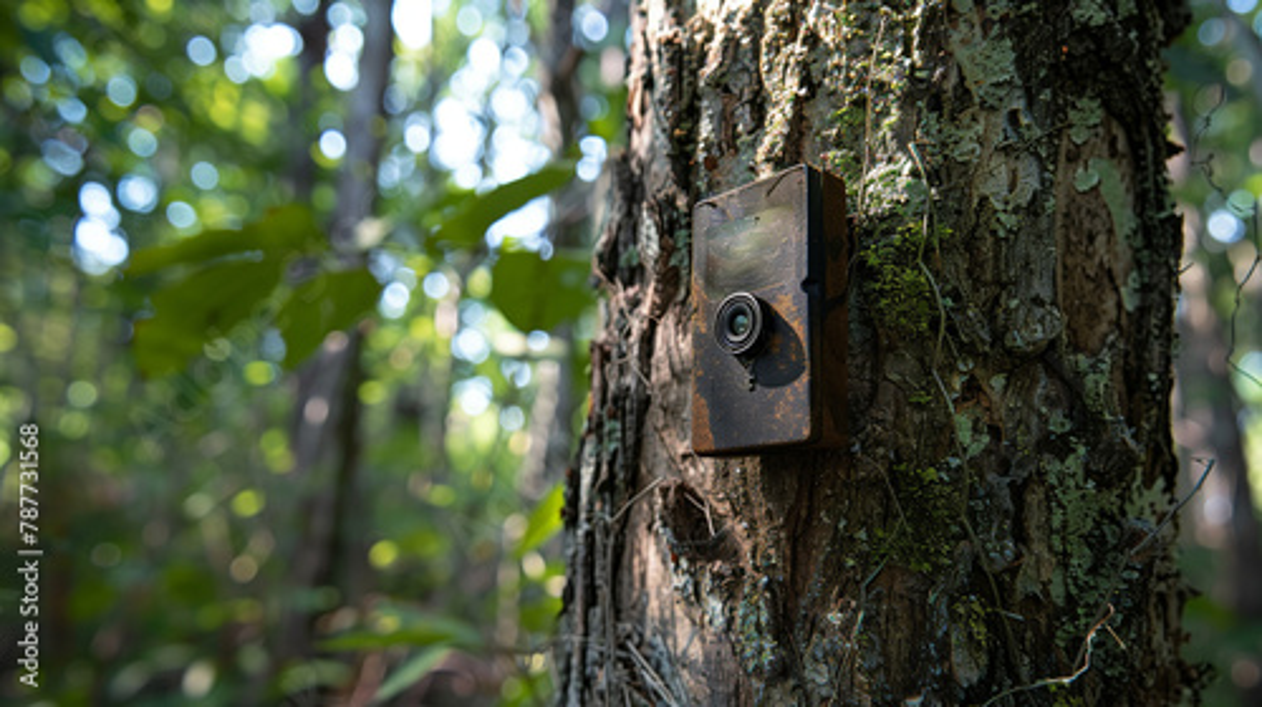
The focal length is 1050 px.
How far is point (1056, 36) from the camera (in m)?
0.499
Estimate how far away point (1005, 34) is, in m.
0.496
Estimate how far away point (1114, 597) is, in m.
0.471
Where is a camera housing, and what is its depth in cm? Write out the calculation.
Location: (771, 314)
Edges: (760, 450), (781, 172)
Apparent span = sqrt((781 - 760)**2 + (450 - 172)**2) = 279 px
Real span ~ 12.5 cm
Distance = focal length * real span / apparent span = 1050 * 12.5 / 279 = 47.0 cm
